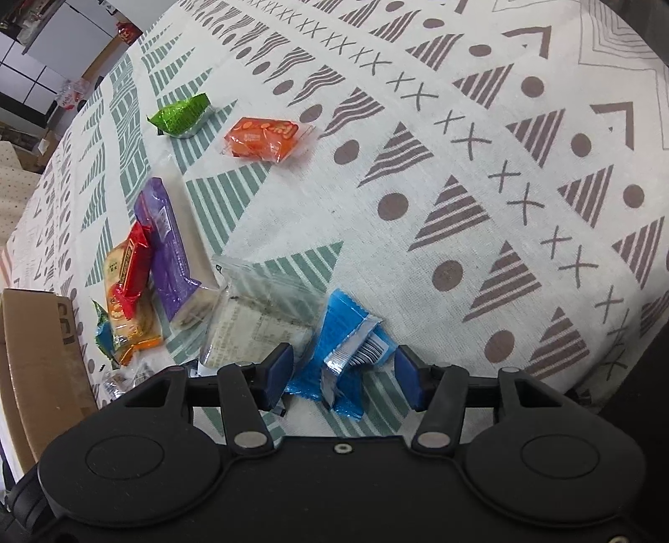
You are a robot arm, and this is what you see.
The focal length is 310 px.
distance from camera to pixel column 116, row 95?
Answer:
13.2 inches
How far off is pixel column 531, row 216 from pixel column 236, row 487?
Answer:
6.8 inches
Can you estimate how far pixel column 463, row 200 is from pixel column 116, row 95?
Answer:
20.6 inches
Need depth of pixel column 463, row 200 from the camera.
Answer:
6.2 inches
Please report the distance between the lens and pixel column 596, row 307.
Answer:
4.9 inches
